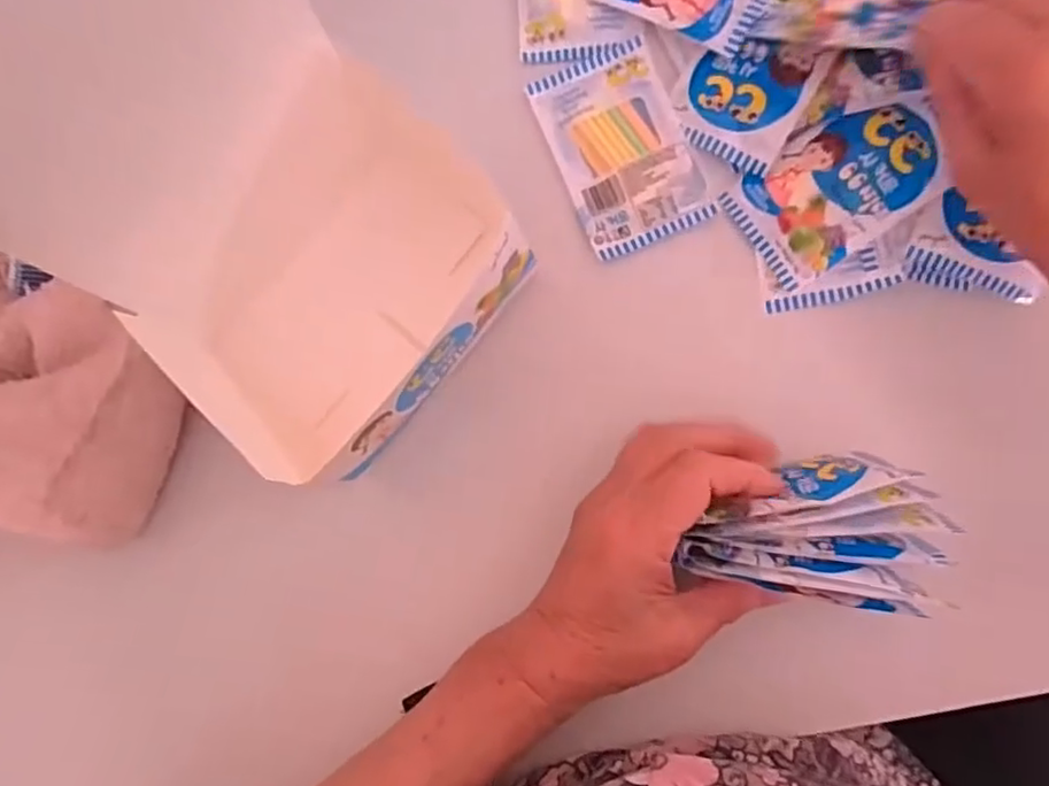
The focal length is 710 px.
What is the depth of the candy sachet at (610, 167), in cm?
36.2
